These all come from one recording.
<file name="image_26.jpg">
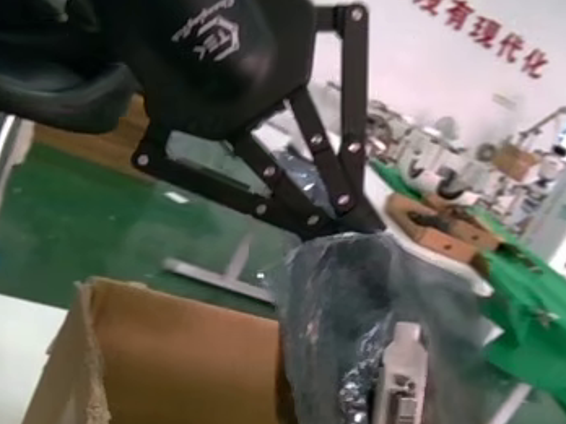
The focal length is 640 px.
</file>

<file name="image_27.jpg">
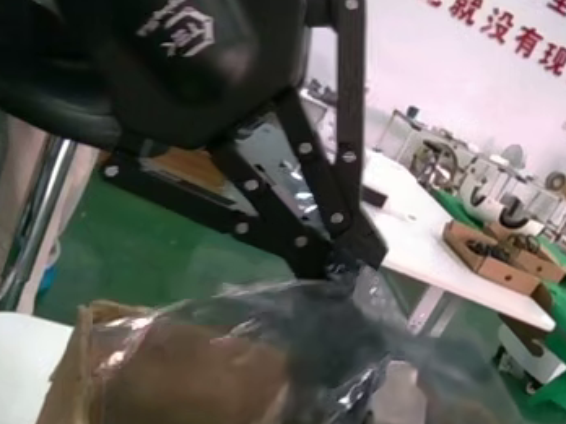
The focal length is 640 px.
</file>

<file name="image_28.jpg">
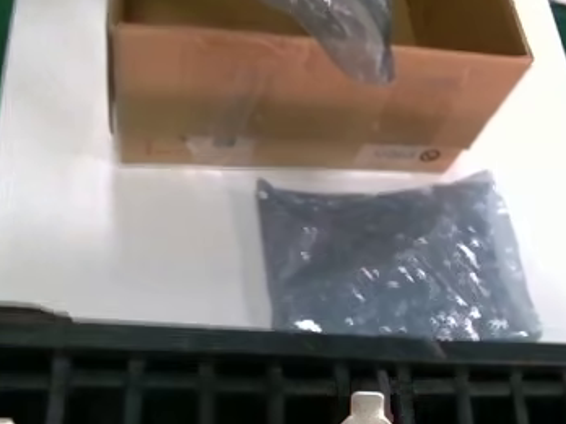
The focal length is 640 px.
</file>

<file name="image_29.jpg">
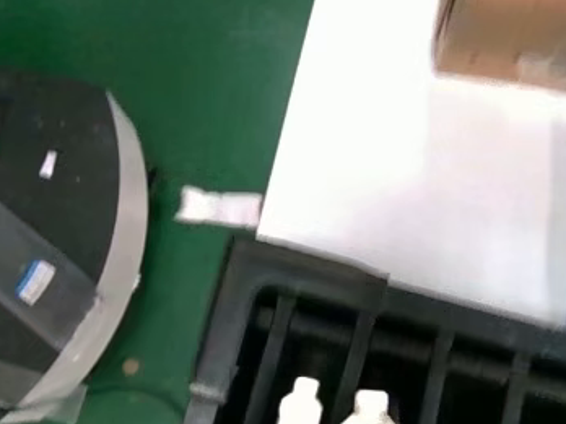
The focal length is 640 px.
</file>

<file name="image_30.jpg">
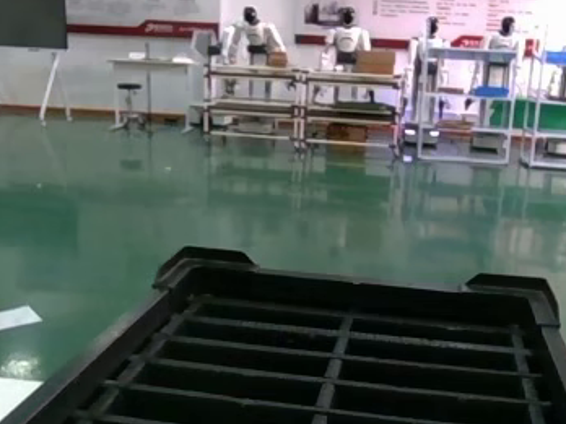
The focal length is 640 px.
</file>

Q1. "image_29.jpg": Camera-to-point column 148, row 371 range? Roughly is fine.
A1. 1.1 metres from the camera.

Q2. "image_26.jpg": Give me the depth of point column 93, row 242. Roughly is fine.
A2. The depth is 2.4 metres.

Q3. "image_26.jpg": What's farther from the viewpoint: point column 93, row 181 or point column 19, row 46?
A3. I'd go with point column 93, row 181.

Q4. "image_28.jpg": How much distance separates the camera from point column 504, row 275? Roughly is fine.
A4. About 0.5 metres from the camera.

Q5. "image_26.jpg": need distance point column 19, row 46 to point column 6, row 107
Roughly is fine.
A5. That's roughly 0.1 metres.

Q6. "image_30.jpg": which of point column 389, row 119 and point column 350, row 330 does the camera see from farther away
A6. That would be point column 389, row 119.

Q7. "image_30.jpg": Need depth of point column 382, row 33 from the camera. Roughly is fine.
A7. It's roughly 7.0 metres from the lens.

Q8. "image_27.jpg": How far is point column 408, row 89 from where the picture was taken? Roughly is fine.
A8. I'd say 6.5 metres.

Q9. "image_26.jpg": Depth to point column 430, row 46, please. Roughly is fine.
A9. 6.7 metres or so.

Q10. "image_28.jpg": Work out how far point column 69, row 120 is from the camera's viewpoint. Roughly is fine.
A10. 0.6 metres, roughly.

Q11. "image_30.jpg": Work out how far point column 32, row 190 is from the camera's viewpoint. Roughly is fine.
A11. The camera is 4.8 metres from point column 32, row 190.

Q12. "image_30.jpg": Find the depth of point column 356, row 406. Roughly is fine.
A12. Somewhere near 0.4 metres.

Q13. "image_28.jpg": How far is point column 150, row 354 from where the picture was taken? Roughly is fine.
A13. About 0.3 metres from the camera.

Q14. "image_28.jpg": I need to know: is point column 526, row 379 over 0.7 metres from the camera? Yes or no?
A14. No.

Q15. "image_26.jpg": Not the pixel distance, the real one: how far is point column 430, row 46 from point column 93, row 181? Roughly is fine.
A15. I get 4.7 metres.

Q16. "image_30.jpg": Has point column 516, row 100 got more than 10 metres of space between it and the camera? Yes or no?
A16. No.

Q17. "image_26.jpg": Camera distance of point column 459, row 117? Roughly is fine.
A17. It's roughly 7.1 metres from the lens.

